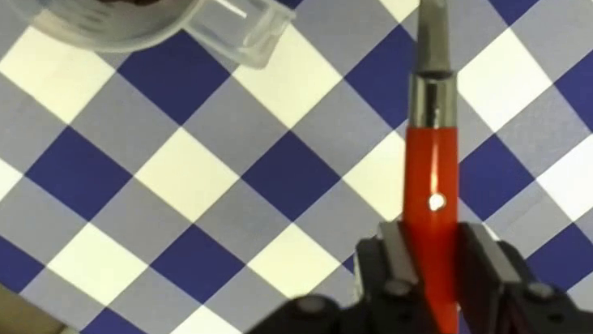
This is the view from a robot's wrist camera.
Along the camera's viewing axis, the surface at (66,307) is 0.37 metres out.
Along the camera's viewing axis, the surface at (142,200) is 0.34 metres out.
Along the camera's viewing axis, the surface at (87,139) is 0.33 metres out.
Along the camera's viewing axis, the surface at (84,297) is 0.37 metres out.
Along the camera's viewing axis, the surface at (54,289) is 0.36 metres out.
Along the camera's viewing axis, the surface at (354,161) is 0.34 metres out.
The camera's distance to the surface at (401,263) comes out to 0.14 metres.
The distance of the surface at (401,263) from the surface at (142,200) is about 0.23 metres.
